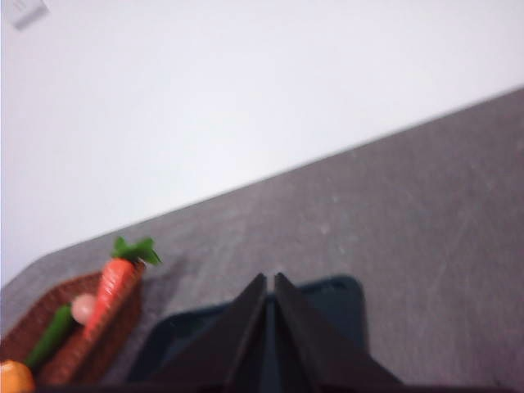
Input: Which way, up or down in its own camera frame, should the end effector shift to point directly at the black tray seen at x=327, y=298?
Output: down
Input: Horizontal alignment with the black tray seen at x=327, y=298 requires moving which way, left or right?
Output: right
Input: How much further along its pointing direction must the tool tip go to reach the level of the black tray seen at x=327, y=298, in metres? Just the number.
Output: 0.22
